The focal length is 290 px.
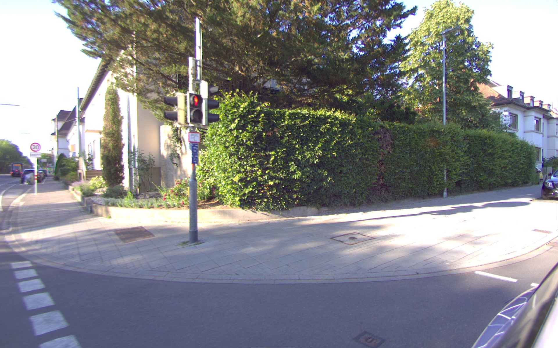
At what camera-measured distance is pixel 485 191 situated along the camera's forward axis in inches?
555

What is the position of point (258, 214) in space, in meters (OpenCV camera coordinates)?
(-0.44, 1.12, 7.68)

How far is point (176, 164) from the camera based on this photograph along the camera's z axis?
11129 mm

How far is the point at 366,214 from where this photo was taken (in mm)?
8294

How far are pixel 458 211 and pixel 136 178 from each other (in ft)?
40.8

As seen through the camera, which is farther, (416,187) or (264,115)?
(416,187)

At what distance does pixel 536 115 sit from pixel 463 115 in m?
17.4

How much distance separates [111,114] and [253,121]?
9.02 meters

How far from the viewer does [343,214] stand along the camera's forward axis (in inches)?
322

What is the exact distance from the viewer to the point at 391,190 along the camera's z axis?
1041 centimetres

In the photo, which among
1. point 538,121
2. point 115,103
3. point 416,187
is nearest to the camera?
point 416,187

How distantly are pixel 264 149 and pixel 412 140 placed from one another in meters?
6.22

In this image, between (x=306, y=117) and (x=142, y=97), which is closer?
(x=306, y=117)

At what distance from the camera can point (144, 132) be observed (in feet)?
41.7

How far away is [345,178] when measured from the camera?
874 cm

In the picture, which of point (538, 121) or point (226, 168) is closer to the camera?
point (226, 168)

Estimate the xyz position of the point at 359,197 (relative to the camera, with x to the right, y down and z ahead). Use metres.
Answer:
(2.69, 0.83, 9.26)

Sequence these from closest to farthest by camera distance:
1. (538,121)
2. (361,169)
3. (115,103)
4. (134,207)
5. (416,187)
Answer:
1. (134,207)
2. (361,169)
3. (416,187)
4. (115,103)
5. (538,121)

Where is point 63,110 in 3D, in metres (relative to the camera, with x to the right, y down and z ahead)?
(-47.03, -12.95, 63.98)

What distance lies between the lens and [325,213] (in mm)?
8366

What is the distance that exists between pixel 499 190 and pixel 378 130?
988 centimetres

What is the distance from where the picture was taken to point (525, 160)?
58.4 ft

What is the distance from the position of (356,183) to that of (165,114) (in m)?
6.04
